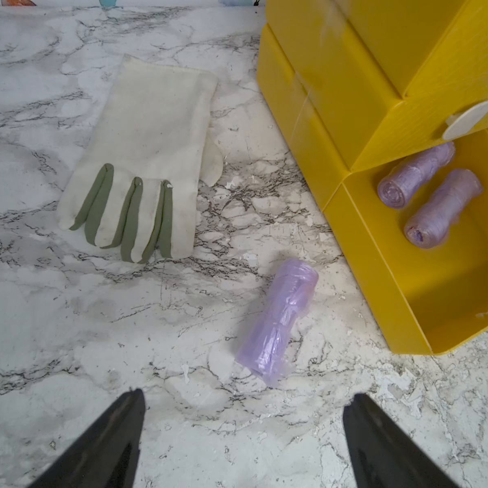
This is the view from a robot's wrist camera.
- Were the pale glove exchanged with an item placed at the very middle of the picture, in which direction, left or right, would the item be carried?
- Left
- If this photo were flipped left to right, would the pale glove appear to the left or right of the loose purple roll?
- Right
